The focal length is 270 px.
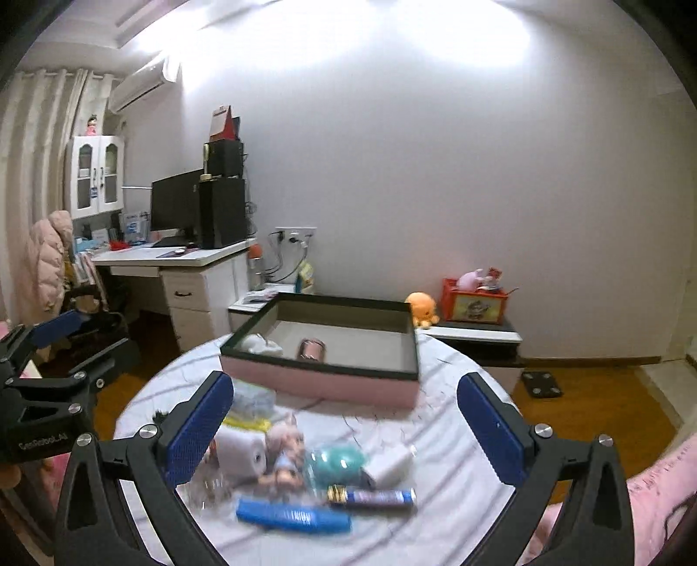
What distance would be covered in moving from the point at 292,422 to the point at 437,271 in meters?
1.335

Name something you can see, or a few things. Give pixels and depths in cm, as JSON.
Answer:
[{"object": "round table", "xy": [436, 492], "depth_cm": 20.3}, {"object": "blue battery", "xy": [373, 497], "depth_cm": 19.2}, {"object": "little figurine", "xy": [285, 453], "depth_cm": 22.5}, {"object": "pinkish cylinder", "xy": [312, 351], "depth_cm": 38.9}, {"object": "white charger block", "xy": [390, 466], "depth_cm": 21.0}, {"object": "white roll", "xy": [242, 451], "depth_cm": 20.7}]

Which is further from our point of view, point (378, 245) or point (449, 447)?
point (378, 245)

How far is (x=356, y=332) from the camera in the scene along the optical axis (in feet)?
1.703

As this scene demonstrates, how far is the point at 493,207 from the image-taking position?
1240mm

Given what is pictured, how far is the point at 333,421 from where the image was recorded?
12.16 inches

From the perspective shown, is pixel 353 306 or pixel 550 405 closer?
pixel 353 306

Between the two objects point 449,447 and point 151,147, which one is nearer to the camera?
point 449,447

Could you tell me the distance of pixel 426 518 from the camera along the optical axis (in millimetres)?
176

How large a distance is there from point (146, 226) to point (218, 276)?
1183 mm

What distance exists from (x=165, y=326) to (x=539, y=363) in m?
2.960

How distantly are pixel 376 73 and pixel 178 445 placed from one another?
166.0cm

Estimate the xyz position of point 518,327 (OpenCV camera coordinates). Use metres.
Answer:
(1.113, 0.184, 1.435)

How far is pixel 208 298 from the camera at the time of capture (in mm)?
1144

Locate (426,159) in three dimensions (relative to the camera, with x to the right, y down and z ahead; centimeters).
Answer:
(43.9, -73.2, 122.6)

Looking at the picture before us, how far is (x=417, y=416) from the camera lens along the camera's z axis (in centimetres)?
31.3

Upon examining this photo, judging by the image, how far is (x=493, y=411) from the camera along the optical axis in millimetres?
76

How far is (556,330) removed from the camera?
137.9 cm
